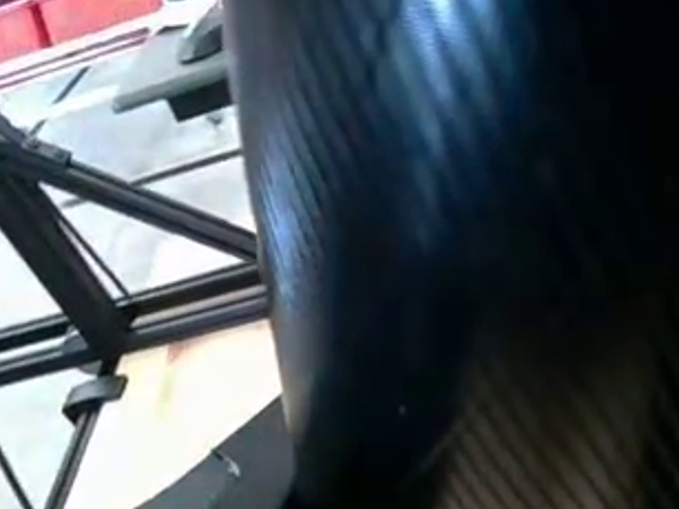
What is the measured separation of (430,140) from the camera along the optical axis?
0.148 feet

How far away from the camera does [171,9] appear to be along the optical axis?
114.6cm

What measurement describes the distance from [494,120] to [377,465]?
0.034 meters

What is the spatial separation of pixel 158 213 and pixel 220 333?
12.9 cm

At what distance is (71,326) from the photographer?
2.412ft

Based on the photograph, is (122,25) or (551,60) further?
(122,25)

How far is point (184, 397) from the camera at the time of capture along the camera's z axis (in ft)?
2.042

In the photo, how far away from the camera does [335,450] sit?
2.57 inches

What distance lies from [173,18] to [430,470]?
1.131 metres

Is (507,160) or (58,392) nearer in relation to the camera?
(507,160)

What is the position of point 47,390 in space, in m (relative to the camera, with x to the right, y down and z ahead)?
(-0.287, 0.135, 0.725)

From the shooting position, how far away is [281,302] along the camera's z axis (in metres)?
0.063

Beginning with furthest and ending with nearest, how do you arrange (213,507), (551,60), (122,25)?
(122,25)
(213,507)
(551,60)

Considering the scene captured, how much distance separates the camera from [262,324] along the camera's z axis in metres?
0.665

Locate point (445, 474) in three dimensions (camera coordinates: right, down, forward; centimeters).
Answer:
(0.9, 1.9, 5.9)

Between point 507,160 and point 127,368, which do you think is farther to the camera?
point 127,368

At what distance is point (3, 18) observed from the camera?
2.940 meters

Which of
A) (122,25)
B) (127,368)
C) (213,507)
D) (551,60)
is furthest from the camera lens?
(122,25)

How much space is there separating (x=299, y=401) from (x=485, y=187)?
0.031 m

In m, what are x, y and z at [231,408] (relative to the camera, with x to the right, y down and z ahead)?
(-0.087, 0.126, 0.590)

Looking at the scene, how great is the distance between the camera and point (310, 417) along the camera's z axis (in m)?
0.067

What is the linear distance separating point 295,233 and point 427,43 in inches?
0.78

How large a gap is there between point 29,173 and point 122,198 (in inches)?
2.85
